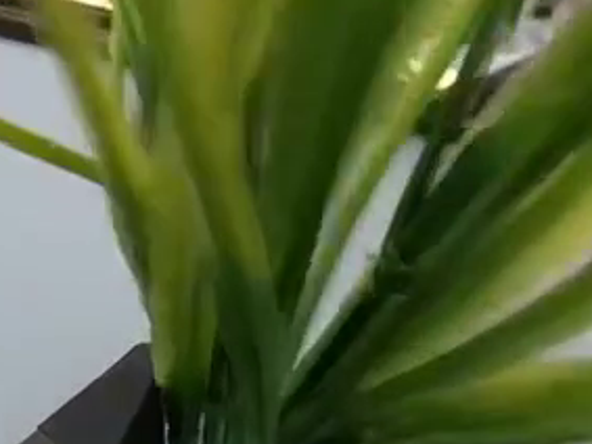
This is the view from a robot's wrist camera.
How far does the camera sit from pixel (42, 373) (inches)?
roughly 11.9 in
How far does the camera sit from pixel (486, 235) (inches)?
roughly 3.4 in
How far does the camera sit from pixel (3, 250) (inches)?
roughly 14.2 in
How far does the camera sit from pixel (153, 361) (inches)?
roughly 3.7 in
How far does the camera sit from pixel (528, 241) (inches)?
roughly 3.4 in
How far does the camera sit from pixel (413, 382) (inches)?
roughly 3.4 in
